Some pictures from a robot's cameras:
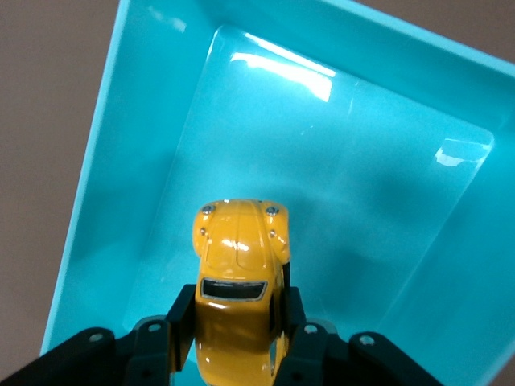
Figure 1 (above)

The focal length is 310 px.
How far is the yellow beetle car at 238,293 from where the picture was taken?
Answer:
13.6cm
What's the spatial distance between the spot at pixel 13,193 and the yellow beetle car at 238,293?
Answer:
28.0cm
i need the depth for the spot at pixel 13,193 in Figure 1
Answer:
29.5cm
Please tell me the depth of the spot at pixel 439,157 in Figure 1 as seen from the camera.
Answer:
23.0cm
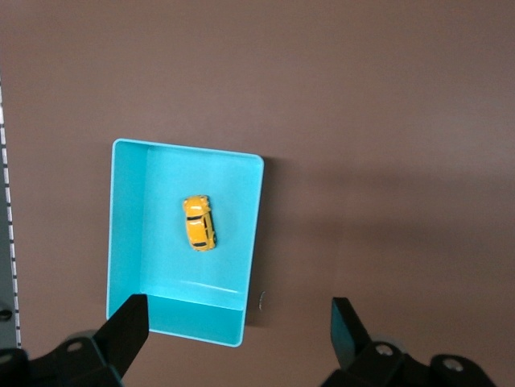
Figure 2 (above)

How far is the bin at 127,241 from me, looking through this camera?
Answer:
57.9cm
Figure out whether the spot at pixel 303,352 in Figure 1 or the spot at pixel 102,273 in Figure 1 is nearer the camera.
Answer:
The spot at pixel 303,352 in Figure 1
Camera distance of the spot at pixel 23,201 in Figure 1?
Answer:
29.6cm
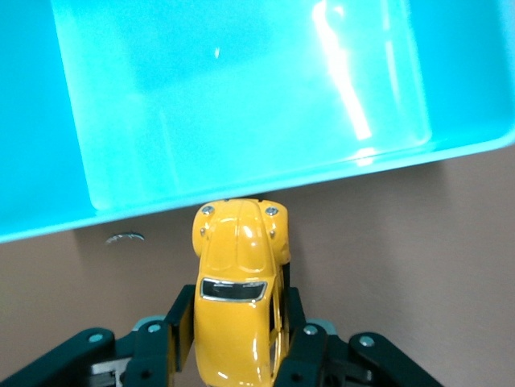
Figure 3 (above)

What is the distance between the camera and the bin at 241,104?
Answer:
26.5cm
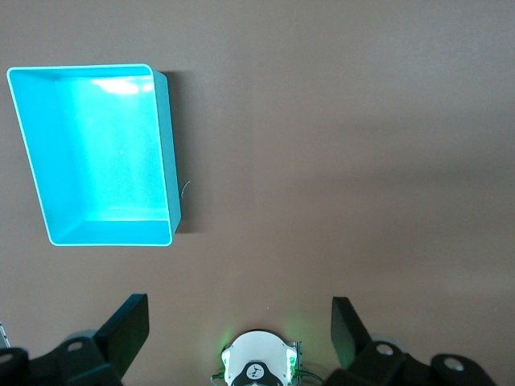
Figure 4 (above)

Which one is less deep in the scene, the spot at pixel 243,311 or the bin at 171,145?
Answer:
The bin at 171,145
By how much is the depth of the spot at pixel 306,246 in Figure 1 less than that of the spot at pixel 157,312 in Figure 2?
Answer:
32.3cm
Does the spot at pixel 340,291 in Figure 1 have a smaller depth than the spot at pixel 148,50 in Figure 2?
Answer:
Yes
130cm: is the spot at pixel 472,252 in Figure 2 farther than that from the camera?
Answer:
No
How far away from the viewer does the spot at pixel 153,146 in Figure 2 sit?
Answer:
58.8cm
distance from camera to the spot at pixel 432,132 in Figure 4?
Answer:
61.2cm
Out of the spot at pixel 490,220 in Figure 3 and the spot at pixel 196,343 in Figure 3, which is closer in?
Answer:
The spot at pixel 196,343 in Figure 3
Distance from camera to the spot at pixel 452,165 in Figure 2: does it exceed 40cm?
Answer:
Yes
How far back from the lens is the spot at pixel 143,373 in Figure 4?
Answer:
83.5cm
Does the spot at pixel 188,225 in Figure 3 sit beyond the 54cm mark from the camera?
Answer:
No
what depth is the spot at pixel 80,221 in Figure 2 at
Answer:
62.8cm
